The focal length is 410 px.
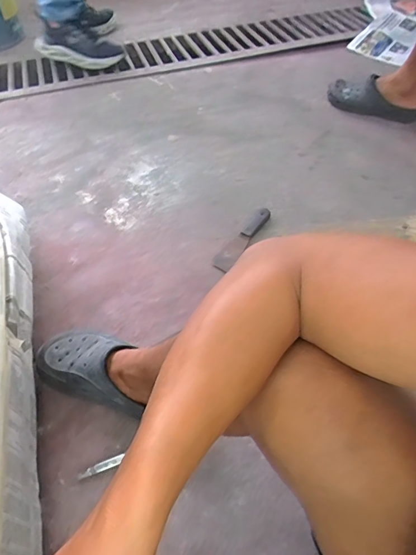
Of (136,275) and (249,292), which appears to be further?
(136,275)

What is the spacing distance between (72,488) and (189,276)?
434 mm

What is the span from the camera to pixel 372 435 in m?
0.299

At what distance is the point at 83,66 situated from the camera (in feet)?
4.574

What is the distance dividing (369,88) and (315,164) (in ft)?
1.318

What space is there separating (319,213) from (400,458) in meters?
0.771

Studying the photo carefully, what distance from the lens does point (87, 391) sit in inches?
26.35

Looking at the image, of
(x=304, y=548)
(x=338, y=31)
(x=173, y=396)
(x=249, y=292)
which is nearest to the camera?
(x=173, y=396)

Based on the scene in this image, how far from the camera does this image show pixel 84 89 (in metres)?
1.301

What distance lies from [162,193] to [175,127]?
0.346 meters

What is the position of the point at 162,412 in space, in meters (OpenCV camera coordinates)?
(-0.029, 0.085, 0.261)

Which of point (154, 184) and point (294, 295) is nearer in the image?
point (294, 295)

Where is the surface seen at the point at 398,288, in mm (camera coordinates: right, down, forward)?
(114, 7, 248)

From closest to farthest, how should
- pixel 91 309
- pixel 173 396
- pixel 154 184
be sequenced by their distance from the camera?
pixel 173 396 < pixel 91 309 < pixel 154 184

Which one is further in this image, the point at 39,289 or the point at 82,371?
the point at 39,289

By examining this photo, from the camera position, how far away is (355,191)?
1074 mm

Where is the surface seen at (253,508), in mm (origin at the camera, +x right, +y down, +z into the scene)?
(67, 337, 604)

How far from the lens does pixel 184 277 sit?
2.828ft

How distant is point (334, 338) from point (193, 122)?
3.814ft

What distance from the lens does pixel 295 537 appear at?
0.578m

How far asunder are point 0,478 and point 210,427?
32.6cm

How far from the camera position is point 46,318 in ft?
2.641

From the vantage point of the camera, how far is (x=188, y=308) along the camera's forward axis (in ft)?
2.680
